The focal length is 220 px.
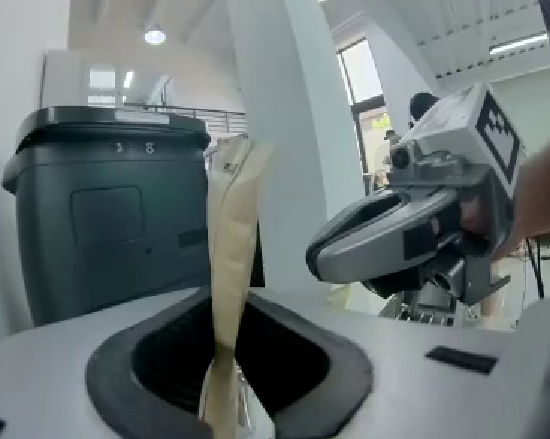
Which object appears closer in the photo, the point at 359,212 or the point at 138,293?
the point at 359,212

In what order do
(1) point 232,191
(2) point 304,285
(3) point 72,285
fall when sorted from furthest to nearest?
1. (2) point 304,285
2. (3) point 72,285
3. (1) point 232,191

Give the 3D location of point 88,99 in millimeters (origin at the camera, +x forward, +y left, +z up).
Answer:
(1027, 1223, 776)

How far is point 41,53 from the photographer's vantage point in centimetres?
63.5

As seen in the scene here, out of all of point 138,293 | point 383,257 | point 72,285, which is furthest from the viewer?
point 138,293

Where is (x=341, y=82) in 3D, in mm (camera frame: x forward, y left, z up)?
(571, -205, 373)

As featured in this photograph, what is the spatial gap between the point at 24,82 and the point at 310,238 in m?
1.350

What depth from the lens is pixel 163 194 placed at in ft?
1.701

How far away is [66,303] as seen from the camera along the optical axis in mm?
341

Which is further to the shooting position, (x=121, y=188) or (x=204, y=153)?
(x=204, y=153)

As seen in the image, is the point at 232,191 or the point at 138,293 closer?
the point at 232,191

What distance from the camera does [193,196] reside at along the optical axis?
0.599 meters

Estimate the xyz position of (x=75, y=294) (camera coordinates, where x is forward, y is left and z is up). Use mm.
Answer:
(355, 397, -181)

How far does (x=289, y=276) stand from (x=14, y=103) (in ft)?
3.972

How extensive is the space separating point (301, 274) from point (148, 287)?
1.251 feet

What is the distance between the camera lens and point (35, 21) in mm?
421

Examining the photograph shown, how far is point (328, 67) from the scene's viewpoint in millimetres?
531

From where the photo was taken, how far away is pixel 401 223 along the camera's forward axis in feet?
0.425

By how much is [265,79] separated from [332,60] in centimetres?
20.5

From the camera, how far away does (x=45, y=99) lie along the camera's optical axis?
803mm

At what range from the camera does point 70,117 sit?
287 mm

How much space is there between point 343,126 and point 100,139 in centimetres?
59.9

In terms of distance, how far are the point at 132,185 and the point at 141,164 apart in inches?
2.27
